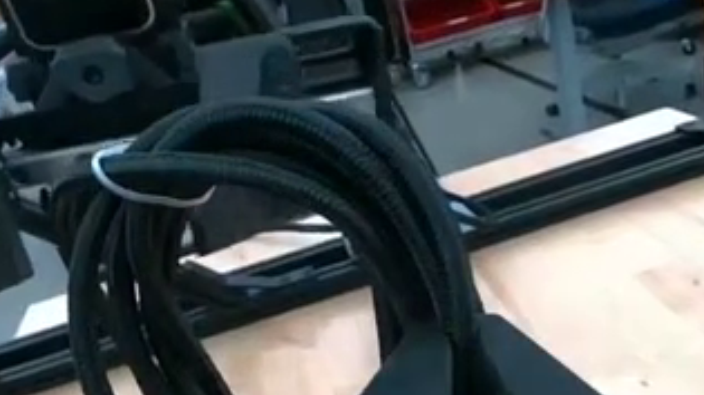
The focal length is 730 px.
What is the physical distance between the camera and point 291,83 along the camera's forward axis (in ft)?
0.79

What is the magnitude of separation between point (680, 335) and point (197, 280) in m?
0.35

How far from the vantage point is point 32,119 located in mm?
238

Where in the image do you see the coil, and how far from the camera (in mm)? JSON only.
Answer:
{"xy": [262, 266], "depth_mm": 623}

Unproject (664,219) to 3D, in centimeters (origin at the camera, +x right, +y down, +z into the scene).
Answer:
(24.9, 1.8, 56.4)

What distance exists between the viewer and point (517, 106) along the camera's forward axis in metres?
3.31

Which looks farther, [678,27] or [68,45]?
[678,27]

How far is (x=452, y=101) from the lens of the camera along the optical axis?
3619 millimetres

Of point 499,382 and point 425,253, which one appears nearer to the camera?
point 499,382

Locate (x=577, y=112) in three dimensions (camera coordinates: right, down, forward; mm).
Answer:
(886, -332, 2815)

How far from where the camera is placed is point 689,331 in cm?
43.3

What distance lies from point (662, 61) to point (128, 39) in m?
3.44

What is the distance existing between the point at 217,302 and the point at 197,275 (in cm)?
2.7

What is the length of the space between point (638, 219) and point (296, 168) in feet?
1.71

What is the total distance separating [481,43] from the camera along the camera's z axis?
4004 millimetres

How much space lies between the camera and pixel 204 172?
0.11m

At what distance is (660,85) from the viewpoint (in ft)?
10.04
